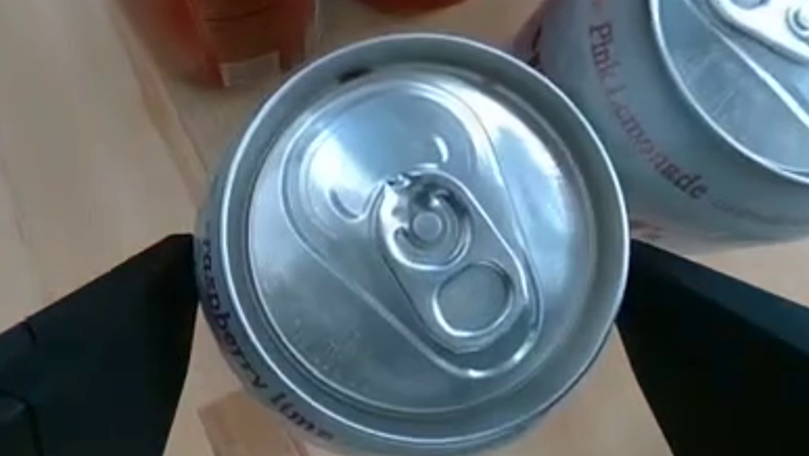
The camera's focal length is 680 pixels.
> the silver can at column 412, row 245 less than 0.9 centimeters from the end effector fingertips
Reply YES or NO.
NO
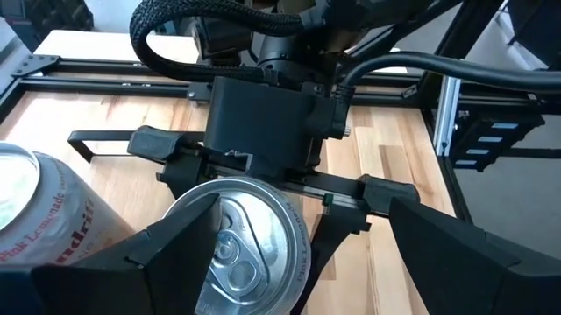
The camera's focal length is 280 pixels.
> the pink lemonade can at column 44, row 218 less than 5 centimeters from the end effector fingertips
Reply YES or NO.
NO
